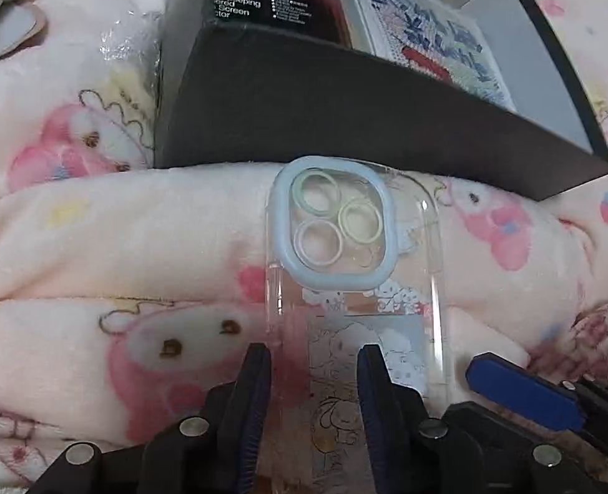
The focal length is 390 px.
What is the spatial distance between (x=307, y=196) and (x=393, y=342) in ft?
0.223

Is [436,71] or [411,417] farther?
[436,71]

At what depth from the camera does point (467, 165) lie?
192mm

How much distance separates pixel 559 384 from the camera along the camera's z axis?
0.447 feet

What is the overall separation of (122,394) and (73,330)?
0.094 ft

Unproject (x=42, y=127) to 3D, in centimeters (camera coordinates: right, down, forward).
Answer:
(-11.3, -5.3, 13.2)

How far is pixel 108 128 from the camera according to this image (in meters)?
0.152

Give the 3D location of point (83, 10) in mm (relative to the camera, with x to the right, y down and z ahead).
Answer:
(-126, -136, 161)

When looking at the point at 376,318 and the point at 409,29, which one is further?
the point at 409,29

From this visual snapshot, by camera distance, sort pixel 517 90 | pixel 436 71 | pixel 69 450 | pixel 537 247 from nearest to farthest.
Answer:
pixel 69 450 < pixel 537 247 < pixel 436 71 < pixel 517 90

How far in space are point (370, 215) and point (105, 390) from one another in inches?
4.82

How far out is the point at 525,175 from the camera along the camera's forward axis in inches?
8.40

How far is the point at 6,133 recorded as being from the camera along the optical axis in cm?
12.2

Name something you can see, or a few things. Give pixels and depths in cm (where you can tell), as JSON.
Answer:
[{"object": "soft pink blanket", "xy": [63, 237], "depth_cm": 12.6}, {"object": "black cardboard box", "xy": [376, 126], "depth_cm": 14.9}, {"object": "clear plastic phone case", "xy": [352, 288]}]

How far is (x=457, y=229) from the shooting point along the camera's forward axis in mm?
176

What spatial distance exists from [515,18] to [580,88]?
0.103 metres

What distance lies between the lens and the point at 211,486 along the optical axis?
0.062 meters

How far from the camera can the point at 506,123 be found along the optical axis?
15.1 cm
